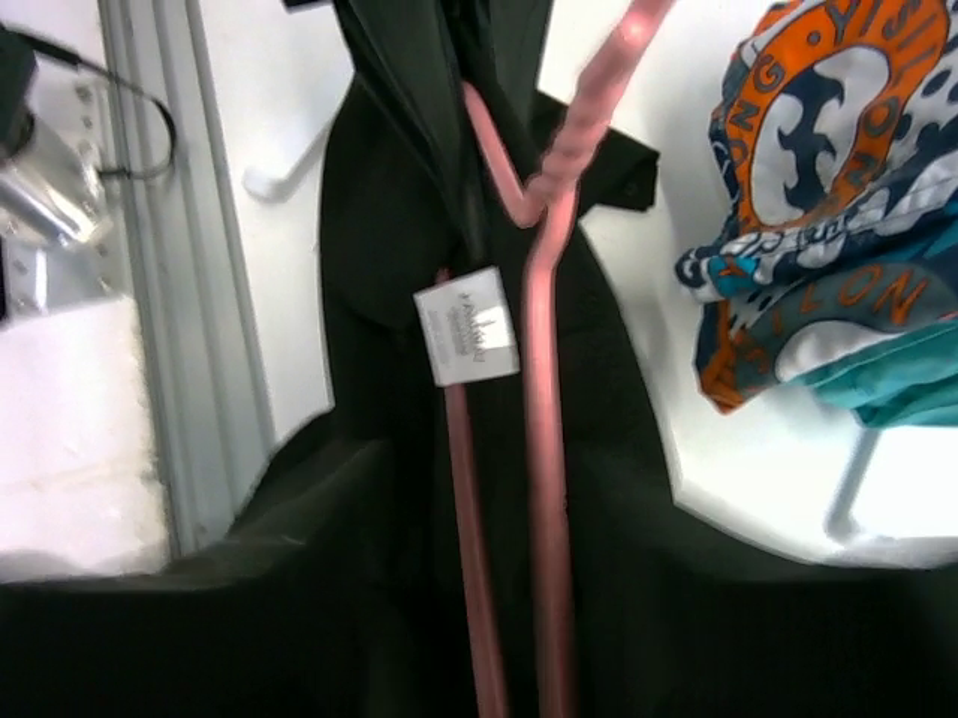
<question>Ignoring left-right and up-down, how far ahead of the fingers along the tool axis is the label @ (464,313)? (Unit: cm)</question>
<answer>~4 cm.</answer>
